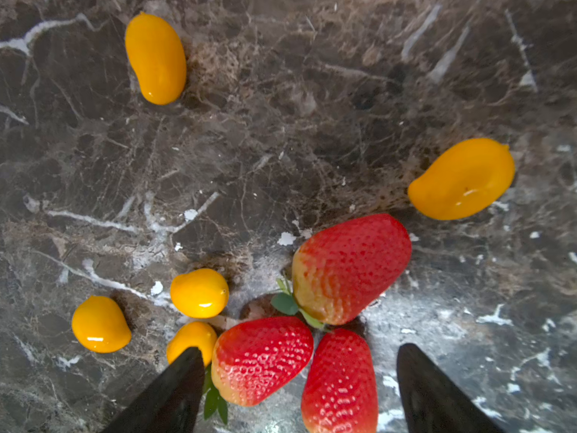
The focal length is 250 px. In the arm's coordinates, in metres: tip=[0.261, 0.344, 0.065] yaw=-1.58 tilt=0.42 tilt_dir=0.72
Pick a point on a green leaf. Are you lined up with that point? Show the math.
Green leaf: pixel (283, 303)
Where the gripper would land: (314, 320)
Error right in the picture ≈ -0.016 m
Error up in the picture ≈ 0.005 m
Picture right, in the arm's axes = (cos(yaw), sin(yaw)) = (cos(-1.58), sin(-1.58)) = (-0.009, -1.000)
Picture up, in the arm's axes = (-sin(yaw), cos(yaw)) = (1.000, -0.009)
Move = error right × picture right + error up × picture up = -0.016 × (-0.009, -1.000) + 0.005 × (1.000, -0.009) = (0.005, 0.016) m
Goal = tip + move = (0.261, 0.344) + (0.005, 0.016) = (0.266, 0.360) m
Distance to move = √(0.005² + 0.016²) = 0.017 m
Lined up (within 0.02 m)? 0.017 < 0.02, so yes
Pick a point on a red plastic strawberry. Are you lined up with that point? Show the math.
Red plastic strawberry: pixel (263, 351)
Where the gripper would land: (314, 320)
Error right in the picture ≈ -0.028 m
Error up in the picture ≈ -0.022 m
Picture right, in the arm's axes = (cos(yaw), sin(yaw)) = (cos(-1.58), sin(-1.58)) = (-0.009, -1.000)
Picture up, in the arm's axes = (-sin(yaw), cos(yaw)) = (1.000, -0.009)
Move = error right × picture right + error up × picture up = -0.028 × (-0.009, -1.000) + (-0.022) × (1.000, -0.009) = (-0.022, 0.028) m
Goal = tip + move = (0.261, 0.344) + (-0.022, 0.028) = (0.239, 0.372) m
Distance to move = √((-0.022)² + 0.028²) = 0.036 m
Lined up (within 0.02 m)? 0.036 ≥ 0.02, so no
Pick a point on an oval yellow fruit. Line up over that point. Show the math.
Oval yellow fruit: pixel (154, 46)
Where the gripper would land: (314, 320)
Error right in the picture ≈ -0.082 m
Error up in the picture ≈ 0.121 m
Picture right, in the arm's axes = (cos(yaw), sin(yaw)) = (cos(-1.58), sin(-1.58)) = (-0.009, -1.000)
Picture up, in the arm's axes = (-sin(yaw), cos(yaw)) = (1.000, -0.009)
Move = error right × picture right + error up × picture up = -0.082 × (-0.009, -1.000) + 0.121 × (1.000, -0.009) = (0.122, 0.081) m
Goal = tip + move = (0.261, 0.344) + (0.122, 0.081) = (0.383, 0.425) m
Distance to move = √(0.122² + 0.081²) = 0.146 m
Lined up before moving (within 0.02 m)? 0.146 ≥ 0.02, so no
